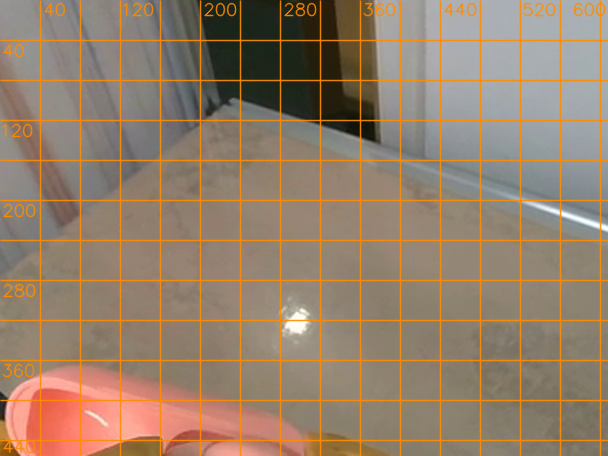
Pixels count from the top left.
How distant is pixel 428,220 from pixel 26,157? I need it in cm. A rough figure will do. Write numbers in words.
Forty-six centimetres
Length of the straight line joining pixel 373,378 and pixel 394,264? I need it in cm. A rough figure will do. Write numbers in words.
Thirteen centimetres
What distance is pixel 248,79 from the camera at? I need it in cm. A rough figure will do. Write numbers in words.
Two hundred fifty-seven centimetres
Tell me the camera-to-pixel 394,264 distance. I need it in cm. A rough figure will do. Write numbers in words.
Sixty-three centimetres
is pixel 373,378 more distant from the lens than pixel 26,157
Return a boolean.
False
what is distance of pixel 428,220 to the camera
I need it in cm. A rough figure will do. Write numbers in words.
Sixty-six centimetres
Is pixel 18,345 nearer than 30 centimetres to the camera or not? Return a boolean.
False
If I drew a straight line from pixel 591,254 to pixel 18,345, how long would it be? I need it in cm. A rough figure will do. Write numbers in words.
Fifty-four centimetres
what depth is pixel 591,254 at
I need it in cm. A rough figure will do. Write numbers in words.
Sixty-one centimetres
